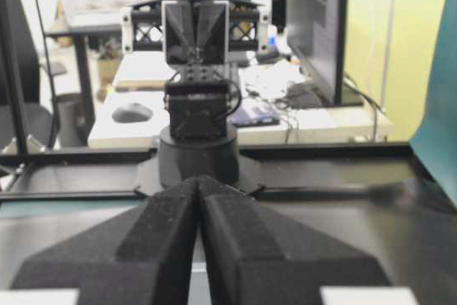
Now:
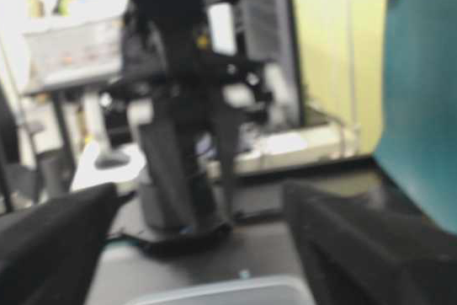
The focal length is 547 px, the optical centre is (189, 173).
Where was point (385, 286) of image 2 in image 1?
on the gripper
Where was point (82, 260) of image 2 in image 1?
on the gripper
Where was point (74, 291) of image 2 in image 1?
on the gripper
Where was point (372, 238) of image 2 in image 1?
on the gripper
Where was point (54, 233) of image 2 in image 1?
on the gripper
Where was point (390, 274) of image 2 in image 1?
on the gripper
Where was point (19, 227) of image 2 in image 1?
on the gripper
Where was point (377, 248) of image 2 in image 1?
on the gripper
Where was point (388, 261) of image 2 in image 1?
on the gripper
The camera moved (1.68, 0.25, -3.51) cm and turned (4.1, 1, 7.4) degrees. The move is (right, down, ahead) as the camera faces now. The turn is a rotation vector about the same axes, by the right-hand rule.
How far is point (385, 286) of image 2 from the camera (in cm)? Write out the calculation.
Match in image 1: it moves with the camera, so can't triangulate
Estimated depth ~ 9.1 cm
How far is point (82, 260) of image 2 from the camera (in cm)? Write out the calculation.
Match in image 1: it moves with the camera, so can't triangulate
Estimated depth ~ 13.2 cm
